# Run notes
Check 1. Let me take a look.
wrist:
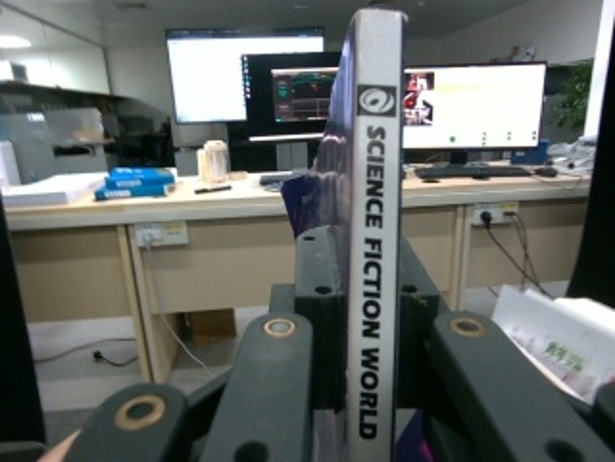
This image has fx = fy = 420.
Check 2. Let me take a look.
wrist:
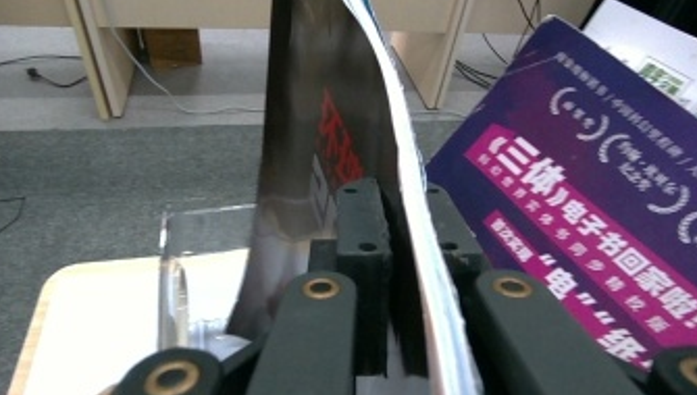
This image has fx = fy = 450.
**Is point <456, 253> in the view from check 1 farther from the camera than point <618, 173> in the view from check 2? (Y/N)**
Y.

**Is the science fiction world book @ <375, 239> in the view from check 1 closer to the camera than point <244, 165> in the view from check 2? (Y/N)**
Y.

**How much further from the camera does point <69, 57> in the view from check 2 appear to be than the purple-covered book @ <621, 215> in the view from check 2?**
Roughly 1.58 m.

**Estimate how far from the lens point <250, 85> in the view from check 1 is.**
Roughly 1.68 m.

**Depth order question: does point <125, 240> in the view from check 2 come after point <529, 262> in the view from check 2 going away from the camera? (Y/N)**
Y.

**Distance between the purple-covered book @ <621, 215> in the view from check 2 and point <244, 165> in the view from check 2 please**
Roughly 1.35 m.

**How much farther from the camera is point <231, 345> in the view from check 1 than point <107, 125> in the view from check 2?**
0.39 m.

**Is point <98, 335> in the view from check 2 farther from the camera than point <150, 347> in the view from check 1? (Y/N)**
N.

